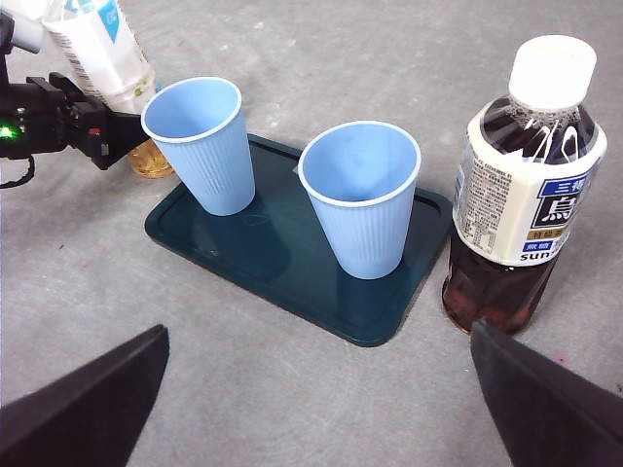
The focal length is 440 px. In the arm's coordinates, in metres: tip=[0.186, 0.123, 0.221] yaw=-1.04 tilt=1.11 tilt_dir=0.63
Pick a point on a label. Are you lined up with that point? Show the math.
Label: at (516, 204)
Going straight down, the gripper lands: below the image
Offset right in the image: about 0.084 m
Offset up in the image: about 0.088 m
Image right, in the arm's axes = (cos(yaw), sin(yaw)) = (cos(-1.04), sin(-1.04)) = (0.506, -0.862)
Image up, in the arm's axes = (-sin(yaw), cos(yaw)) = (0.862, 0.506)
Move = offset right * image right + offset up * image up = 0.084 * (0.506, -0.862) + 0.088 * (0.862, 0.506) = (0.118, -0.028) m
Target = tip + move = (0.186, 0.123) + (0.118, -0.028) = (0.304, 0.095) m
Length of the move = sqrt(0.118^2 + (-0.028)^2) = 0.121 m
Lined up (within 0.02 m)? 0.121 >= 0.02, so no
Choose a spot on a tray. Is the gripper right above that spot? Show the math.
Tray: at (271, 248)
Going straight down, the gripper lands: below the image
Offset right in the image: about -0.078 m
Offset up in the image: about 0.189 m
Image right, in the arm's axes = (cos(yaw), sin(yaw)) = (cos(-1.04), sin(-1.04)) = (0.506, -0.862)
Image up, in the arm's axes = (-sin(yaw), cos(yaw)) = (0.862, 0.506)
Move = offset right * image right + offset up * image up = -0.078 * (0.506, -0.862) + 0.189 * (0.862, 0.506) = (0.123, 0.163) m
Target = tip + move = (0.186, 0.123) + (0.123, 0.163) = (0.309, 0.286) m
Length of the move = sqrt(0.123^2 + 0.163^2) = 0.204 m
Lined up (within 0.02 m)? 0.204 >= 0.02, so no
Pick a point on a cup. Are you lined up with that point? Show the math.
Cup: at (357, 167)
Going straight down, the gripper lands: below the image
Offset right in the image: about 0.008 m
Offset up in the image: about 0.207 m
Image right, in the arm's axes = (cos(yaw), sin(yaw)) = (cos(-1.04), sin(-1.04)) = (0.506, -0.862)
Image up, in the arm's axes = (-sin(yaw), cos(yaw)) = (0.862, 0.506)
Move = offset right * image right + offset up * image up = 0.008 * (0.506, -0.862) + 0.207 * (0.862, 0.506) = (0.182, 0.098) m
Target = tip + move = (0.186, 0.123) + (0.182, 0.098) = (0.368, 0.221) m
Length of the move = sqrt(0.182^2 + 0.098^2) = 0.207 m
Lined up (within 0.02 m)? 0.207 >= 0.02, so no
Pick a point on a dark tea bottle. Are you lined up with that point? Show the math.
Dark tea bottle: at (535, 148)
Going straight down, the gripper lands: below the image
Offset right in the image: about 0.090 m
Offset up in the image: about 0.096 m
Image right, in the arm's axes = (cos(yaw), sin(yaw)) = (cos(-1.04), sin(-1.04)) = (0.506, -0.862)
Image up, in the arm's axes = (-sin(yaw), cos(yaw)) = (0.862, 0.506)
Move = offset right * image right + offset up * image up = 0.090 * (0.506, -0.862) + 0.096 * (0.862, 0.506) = (0.128, -0.029) m
Target = tip + move = (0.186, 0.123) + (0.128, -0.029) = (0.314, 0.094) m
Length of the move = sqrt(0.128^2 + (-0.029)^2) = 0.131 m
Lined up (within 0.02 m)? 0.131 >= 0.02, so no
